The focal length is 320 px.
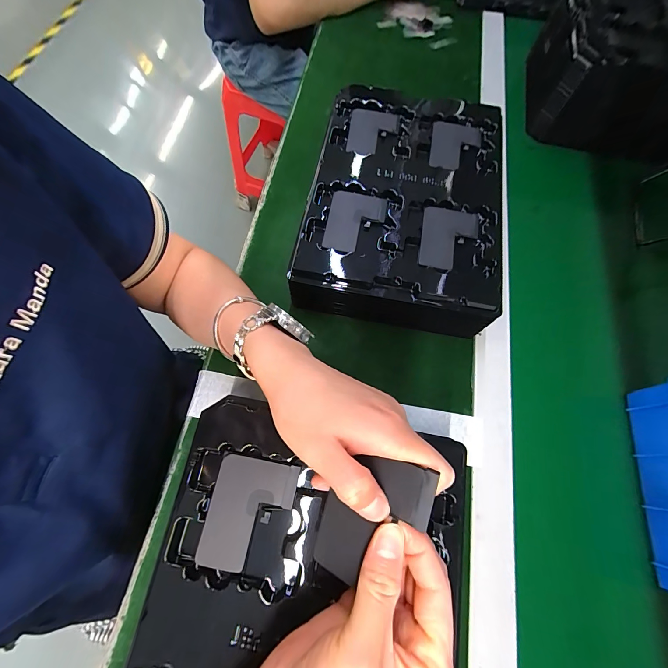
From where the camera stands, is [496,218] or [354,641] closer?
[354,641]

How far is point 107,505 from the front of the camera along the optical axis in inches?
9.27

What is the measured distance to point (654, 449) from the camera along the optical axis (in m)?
0.317

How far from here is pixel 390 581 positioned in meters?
0.163

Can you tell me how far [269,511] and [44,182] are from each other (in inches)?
10.02

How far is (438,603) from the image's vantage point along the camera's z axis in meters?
0.166

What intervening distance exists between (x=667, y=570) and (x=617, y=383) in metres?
0.311

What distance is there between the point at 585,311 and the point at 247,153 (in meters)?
1.465

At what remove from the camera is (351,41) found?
579 millimetres

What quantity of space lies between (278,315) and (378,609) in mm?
190

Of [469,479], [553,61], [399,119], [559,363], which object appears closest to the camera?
[469,479]

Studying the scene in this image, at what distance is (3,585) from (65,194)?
22.6 centimetres

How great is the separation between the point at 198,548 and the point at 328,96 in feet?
1.964

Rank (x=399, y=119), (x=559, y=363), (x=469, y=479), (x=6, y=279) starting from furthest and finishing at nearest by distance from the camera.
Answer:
1. (x=559, y=363)
2. (x=399, y=119)
3. (x=469, y=479)
4. (x=6, y=279)

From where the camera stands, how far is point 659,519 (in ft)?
0.990

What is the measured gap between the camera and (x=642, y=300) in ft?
1.604

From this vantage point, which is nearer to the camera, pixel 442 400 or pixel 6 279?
pixel 6 279

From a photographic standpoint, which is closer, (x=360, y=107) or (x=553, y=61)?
(x=360, y=107)

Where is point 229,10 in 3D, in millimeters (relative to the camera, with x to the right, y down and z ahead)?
(-232, -716, 716)

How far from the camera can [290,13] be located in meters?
0.570

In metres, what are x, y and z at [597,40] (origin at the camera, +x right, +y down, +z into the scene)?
(0.342, -0.381, 0.418)

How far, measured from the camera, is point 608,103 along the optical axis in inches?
17.43

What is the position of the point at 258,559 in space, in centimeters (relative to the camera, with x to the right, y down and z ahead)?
(-5.5, 16.3, 23.4)
